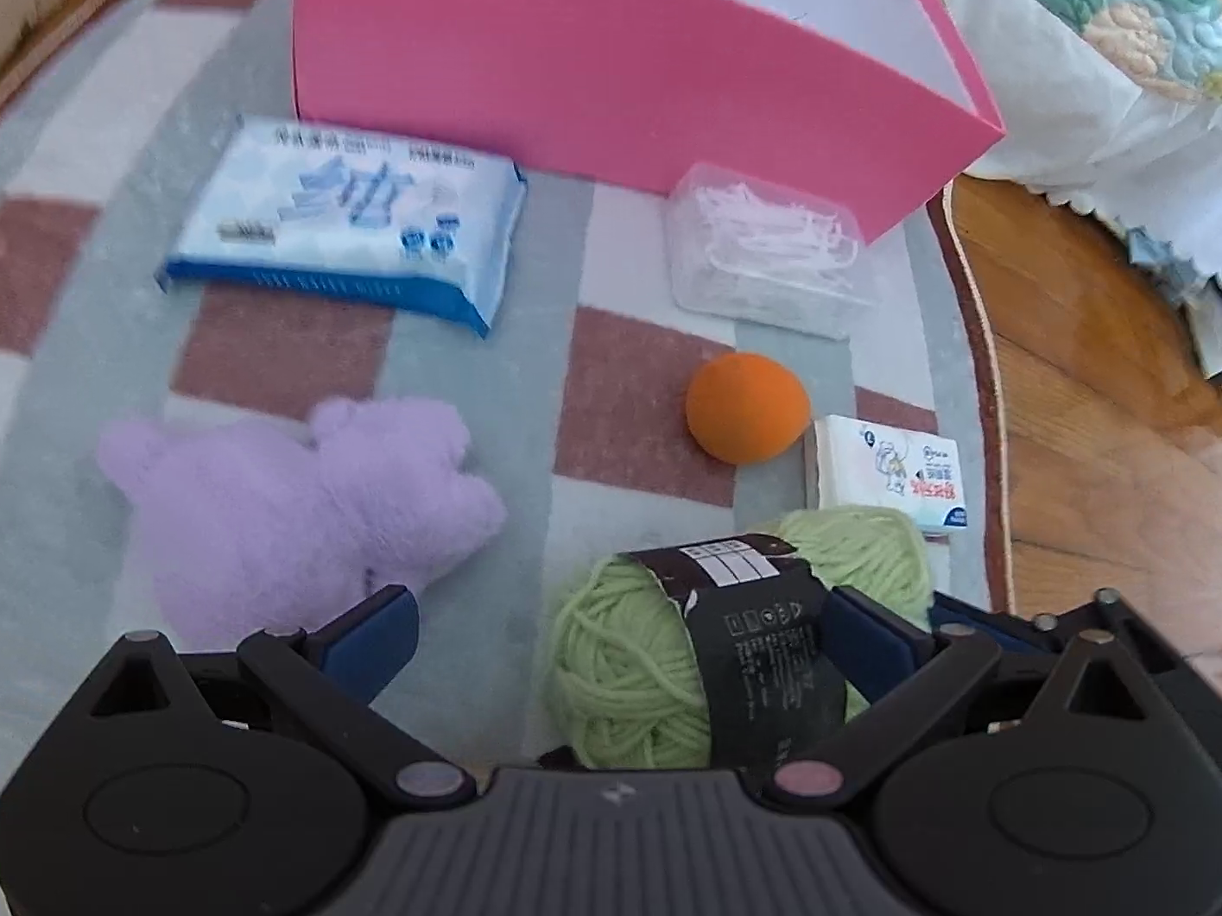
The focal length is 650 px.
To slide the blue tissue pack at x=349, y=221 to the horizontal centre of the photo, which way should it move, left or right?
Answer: Right
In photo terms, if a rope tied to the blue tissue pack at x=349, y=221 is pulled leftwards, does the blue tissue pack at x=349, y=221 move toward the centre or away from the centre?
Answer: Away from the centre
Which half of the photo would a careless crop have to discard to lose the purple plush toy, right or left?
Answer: Left
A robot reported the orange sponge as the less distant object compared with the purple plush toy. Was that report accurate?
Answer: No
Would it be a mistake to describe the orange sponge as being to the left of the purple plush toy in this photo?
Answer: Yes
